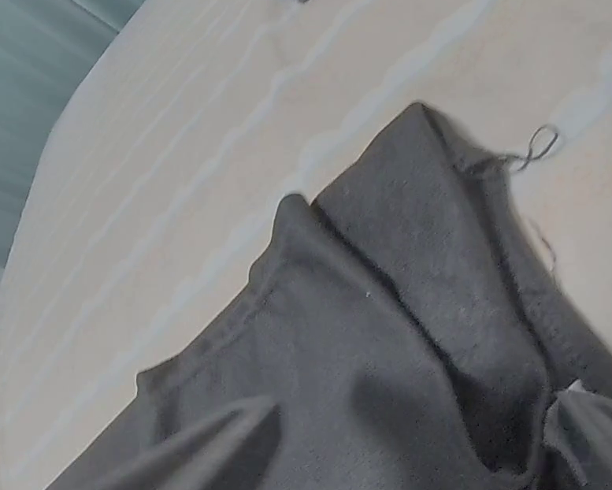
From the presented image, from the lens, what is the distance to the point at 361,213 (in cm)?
14.5

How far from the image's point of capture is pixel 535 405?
0.09m

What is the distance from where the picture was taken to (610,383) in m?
0.08

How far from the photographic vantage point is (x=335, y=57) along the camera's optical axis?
210 millimetres

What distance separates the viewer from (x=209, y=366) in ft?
0.61

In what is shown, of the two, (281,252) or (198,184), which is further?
(198,184)

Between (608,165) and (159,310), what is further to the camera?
(159,310)

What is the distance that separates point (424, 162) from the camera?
0.419ft

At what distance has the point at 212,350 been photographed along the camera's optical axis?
186mm

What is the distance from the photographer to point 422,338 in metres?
0.11

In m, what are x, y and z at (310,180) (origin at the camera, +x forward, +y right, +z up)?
(0.187, 0.002, 0.029)

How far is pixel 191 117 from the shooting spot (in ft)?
1.07

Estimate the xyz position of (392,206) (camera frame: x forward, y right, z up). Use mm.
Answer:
(134, 29, 13)

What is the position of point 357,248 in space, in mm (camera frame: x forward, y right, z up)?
(142, 18, -1)

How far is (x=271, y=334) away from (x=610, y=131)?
0.14m

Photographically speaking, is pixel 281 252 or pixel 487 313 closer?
pixel 487 313

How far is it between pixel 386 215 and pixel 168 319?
0.517 ft

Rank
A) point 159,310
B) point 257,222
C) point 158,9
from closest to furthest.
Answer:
point 257,222 < point 159,310 < point 158,9

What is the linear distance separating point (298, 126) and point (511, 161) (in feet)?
0.40

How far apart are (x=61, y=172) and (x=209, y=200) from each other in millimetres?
621

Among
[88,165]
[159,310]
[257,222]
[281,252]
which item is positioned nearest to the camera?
[281,252]

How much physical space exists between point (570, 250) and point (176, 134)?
1.031ft

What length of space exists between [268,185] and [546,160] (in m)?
0.14
